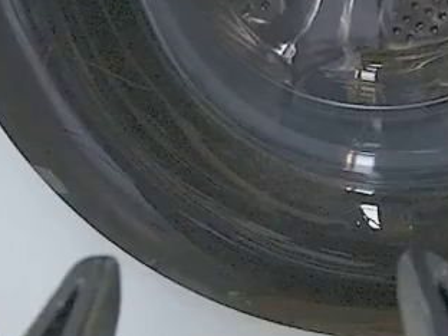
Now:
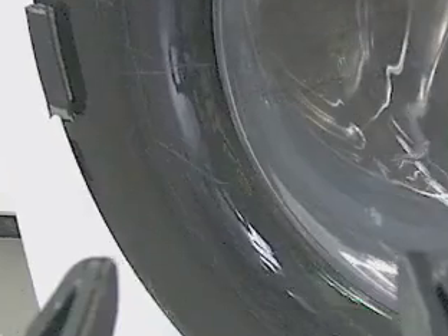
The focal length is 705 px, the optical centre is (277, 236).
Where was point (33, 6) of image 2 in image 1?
out of view
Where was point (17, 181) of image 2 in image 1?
out of view
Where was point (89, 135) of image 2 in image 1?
out of view
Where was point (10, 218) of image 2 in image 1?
out of view
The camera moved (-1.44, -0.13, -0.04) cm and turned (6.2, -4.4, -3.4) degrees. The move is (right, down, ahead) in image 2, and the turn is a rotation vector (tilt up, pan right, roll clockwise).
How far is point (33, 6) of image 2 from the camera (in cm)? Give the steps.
Match in image 1: out of view, so can't triangulate
Depth by eye ≈ 35.5 cm
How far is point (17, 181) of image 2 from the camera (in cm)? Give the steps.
Match in image 1: out of view, so can't triangulate
Depth by eye ≈ 44.9 cm
